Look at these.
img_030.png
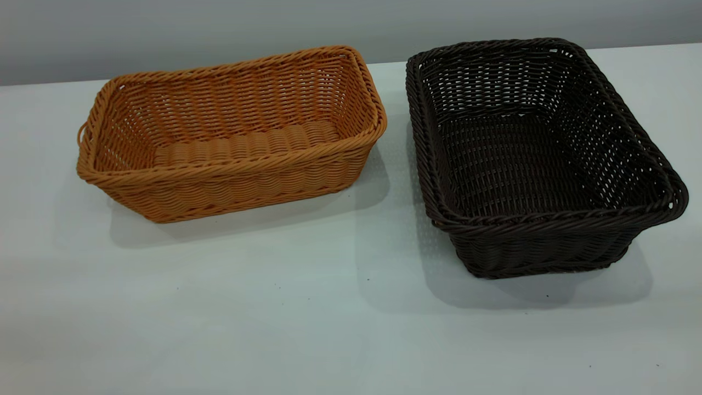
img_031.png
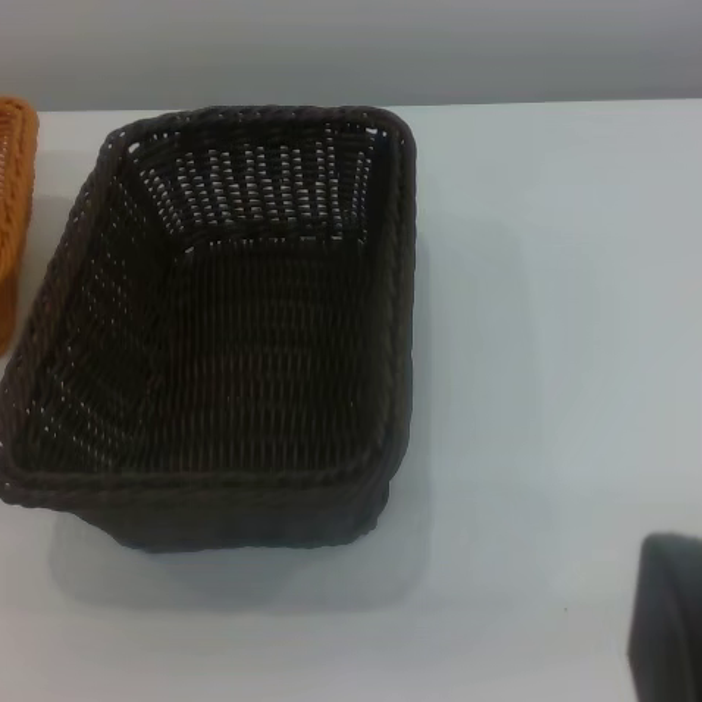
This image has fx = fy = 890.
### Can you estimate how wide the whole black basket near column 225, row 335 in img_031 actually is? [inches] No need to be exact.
7 inches

